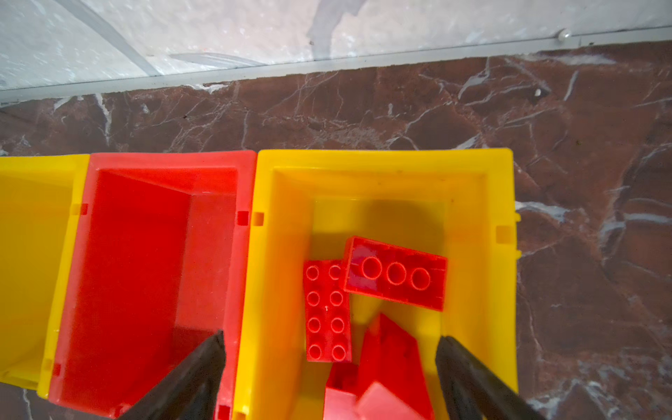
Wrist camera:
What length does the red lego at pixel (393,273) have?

6.6 cm

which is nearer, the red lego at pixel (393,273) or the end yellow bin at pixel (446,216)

The red lego

